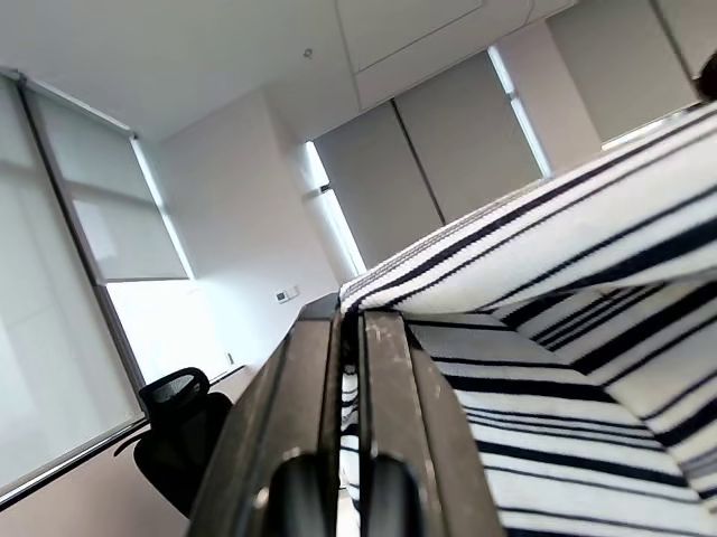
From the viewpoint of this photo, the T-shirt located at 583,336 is 4 in away.
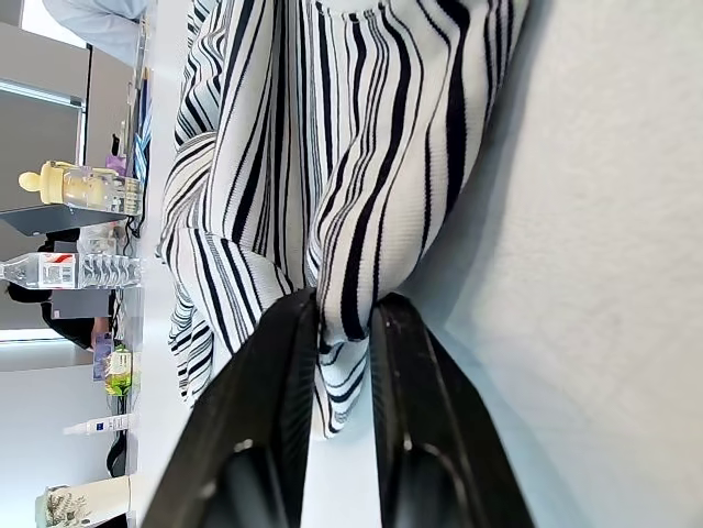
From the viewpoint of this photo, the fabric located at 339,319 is 3 in away.
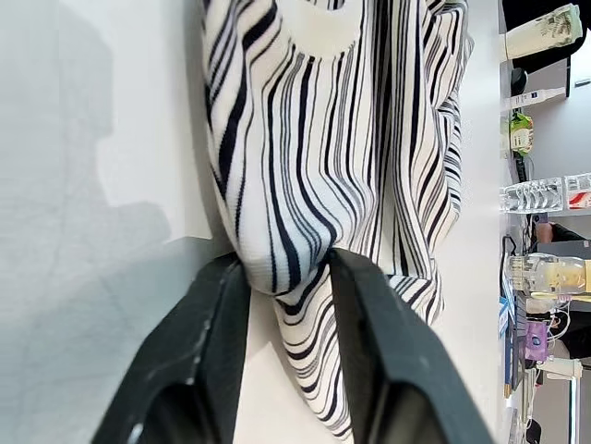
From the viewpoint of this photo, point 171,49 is 3 in away.
